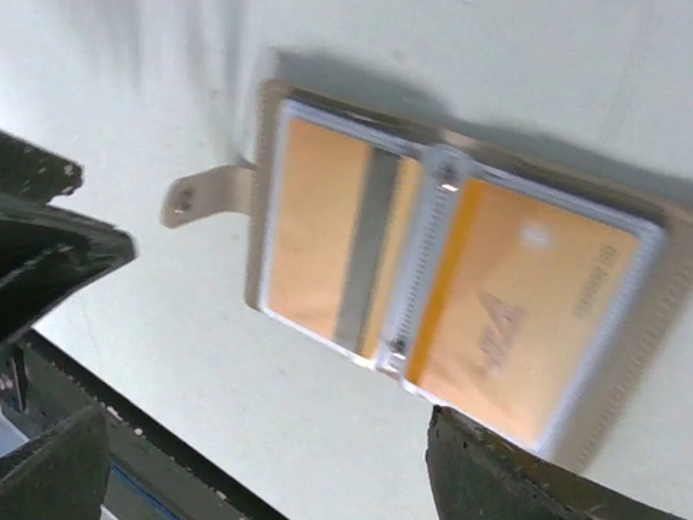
Prompt: Is the card holder seen at (491, 273)'s pixel x-coordinate less than half the image width?
Response: No

Prompt: If someone accidentally deleted half the image and the part of the card holder seen at (491, 273) vanished, which half went, right or left?
Response: Right

